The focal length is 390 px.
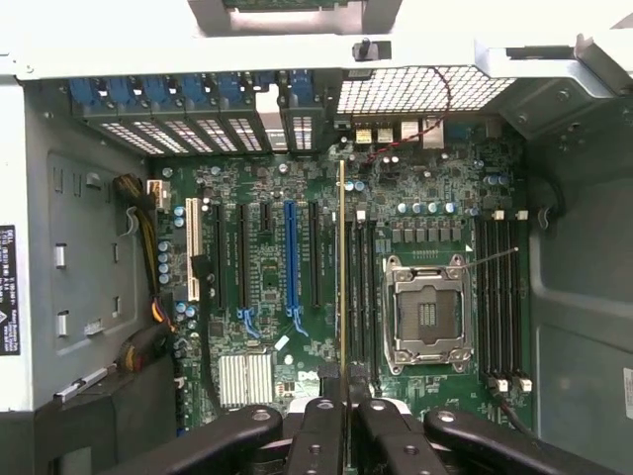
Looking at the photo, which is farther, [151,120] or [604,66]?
[151,120]

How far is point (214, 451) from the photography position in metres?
0.09

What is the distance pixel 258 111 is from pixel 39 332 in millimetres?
172

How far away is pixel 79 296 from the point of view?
0.24 meters

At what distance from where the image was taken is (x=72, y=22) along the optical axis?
1.150 ft

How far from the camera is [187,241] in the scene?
1.073 ft

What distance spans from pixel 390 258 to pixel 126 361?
0.728 feet

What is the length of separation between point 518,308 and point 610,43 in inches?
8.54

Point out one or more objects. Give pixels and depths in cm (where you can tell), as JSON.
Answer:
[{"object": "ram", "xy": [337, 265]}, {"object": "processor socket", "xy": [426, 314], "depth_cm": 34.1}]

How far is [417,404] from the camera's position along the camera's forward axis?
1.123 feet

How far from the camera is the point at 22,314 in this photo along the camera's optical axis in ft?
0.63

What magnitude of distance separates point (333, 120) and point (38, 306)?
0.24 metres

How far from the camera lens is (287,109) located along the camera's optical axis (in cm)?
23.4

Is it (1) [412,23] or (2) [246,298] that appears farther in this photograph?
(1) [412,23]

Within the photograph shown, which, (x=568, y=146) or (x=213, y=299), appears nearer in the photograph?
(x=568, y=146)

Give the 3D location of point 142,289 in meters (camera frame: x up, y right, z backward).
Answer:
(-0.040, -0.145, -0.326)

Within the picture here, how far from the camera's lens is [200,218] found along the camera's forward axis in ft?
1.10

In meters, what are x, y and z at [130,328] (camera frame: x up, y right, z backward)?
(-0.067, -0.144, -0.301)
